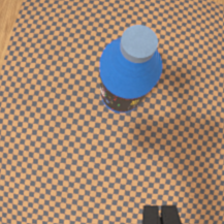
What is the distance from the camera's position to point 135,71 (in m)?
0.226

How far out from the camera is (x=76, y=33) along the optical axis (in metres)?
0.406

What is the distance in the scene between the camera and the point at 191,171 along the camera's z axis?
0.381 metres

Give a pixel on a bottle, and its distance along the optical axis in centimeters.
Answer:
(128, 71), 22.7 centimeters

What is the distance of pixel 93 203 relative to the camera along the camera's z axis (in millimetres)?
369

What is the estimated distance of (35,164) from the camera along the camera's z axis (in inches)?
14.74

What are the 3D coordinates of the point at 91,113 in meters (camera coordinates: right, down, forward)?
(-0.032, 0.001, 0.388)

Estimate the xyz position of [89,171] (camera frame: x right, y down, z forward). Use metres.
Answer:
(-0.035, 0.091, 0.376)

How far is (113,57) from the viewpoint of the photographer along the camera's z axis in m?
0.233

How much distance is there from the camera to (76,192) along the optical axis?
14.58 inches

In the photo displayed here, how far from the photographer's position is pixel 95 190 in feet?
1.220
